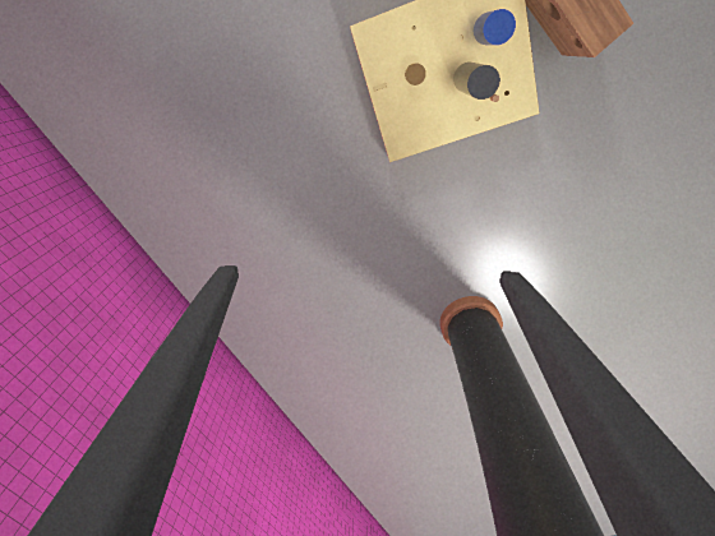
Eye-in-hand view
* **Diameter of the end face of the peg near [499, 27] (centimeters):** 3.1 cm
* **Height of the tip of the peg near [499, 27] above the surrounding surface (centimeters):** 3.9 cm
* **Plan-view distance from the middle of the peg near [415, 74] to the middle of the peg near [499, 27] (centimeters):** 8.5 cm
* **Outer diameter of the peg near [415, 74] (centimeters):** 2.2 cm
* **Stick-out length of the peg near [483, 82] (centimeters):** 6.6 cm
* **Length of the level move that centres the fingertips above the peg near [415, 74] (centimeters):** 7.1 cm
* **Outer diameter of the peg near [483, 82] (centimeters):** 3.1 cm
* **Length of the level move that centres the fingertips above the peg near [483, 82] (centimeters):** 12.1 cm
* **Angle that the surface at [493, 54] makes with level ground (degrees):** 0 deg
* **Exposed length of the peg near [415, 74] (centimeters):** 0.8 cm
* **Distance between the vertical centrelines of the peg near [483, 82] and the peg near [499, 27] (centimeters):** 4.9 cm
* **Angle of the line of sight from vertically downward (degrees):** 29 deg
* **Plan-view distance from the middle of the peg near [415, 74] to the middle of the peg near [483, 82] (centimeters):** 5.8 cm
